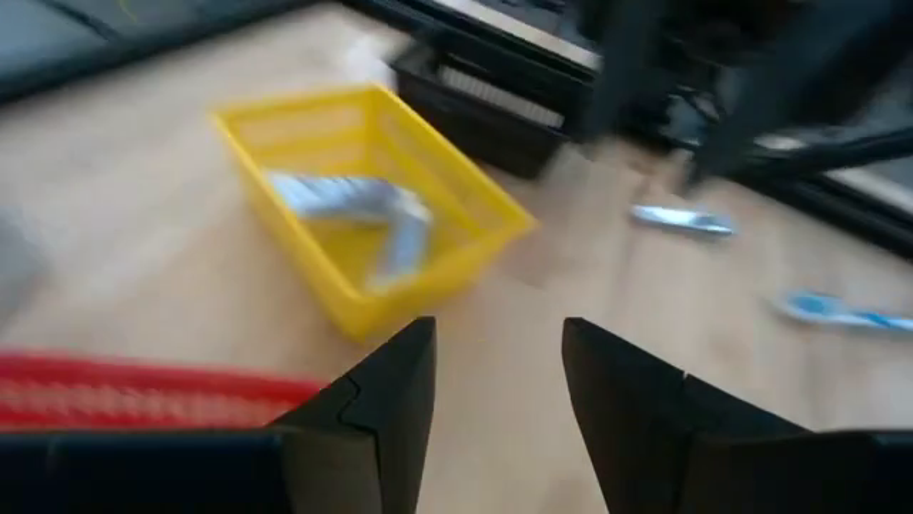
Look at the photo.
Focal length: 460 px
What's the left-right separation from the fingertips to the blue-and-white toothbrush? It comes to 24.2 centimeters right.
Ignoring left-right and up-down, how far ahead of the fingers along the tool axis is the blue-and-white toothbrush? 20.1 centimeters along the approach axis.
